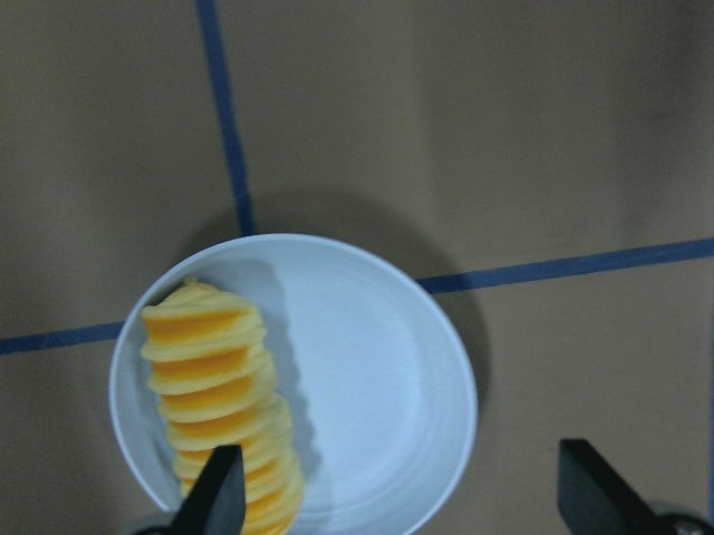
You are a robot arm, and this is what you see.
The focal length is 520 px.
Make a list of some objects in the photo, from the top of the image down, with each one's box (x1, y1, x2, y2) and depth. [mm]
white plate: [109, 234, 477, 535], 298 mm
yellow ridged food: [142, 280, 305, 535], 259 mm

